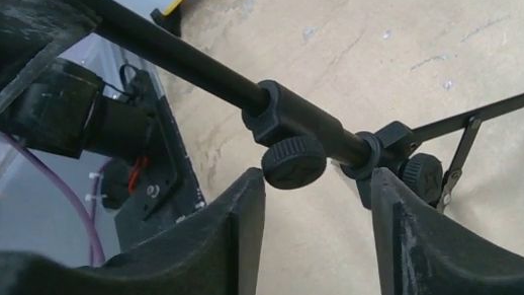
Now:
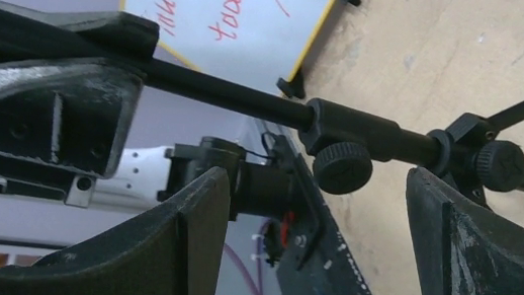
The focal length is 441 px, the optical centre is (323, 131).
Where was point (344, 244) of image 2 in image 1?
[203, 203]
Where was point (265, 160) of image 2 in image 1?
[120, 95]
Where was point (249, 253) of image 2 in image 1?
[84, 193]
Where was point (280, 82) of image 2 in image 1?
[155, 13]
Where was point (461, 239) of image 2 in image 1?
on the gripper
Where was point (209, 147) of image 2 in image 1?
[61, 71]
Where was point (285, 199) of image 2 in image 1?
[141, 143]
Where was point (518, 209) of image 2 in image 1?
hidden
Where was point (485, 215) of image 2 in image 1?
on the gripper
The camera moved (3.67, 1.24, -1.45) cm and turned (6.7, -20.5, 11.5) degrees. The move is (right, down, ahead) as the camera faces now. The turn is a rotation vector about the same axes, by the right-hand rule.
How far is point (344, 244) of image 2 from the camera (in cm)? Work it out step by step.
Match in image 1: (203, 203)
Lens distortion: small
Corrected for the turn = (203, 203) rotated by (-6.7, 20.5, -11.5) degrees = (384, 262)
Parallax in x = 384 - 344 = 40 px
Pixels from centre = 384 - 323 = 61 px
Depth = (focal length * move right - pixels from centre * move ahead) / parallax = (441 * 3.67 - 61 * (-1.45)) / 40 = (1618.47 - (-88.45)) / 40 = 1706.92 / 40 = 42.7 cm
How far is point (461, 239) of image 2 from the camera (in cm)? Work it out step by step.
Match in image 1: it moves with the camera, so can't triangulate
Depth by eye: about 9.2 cm
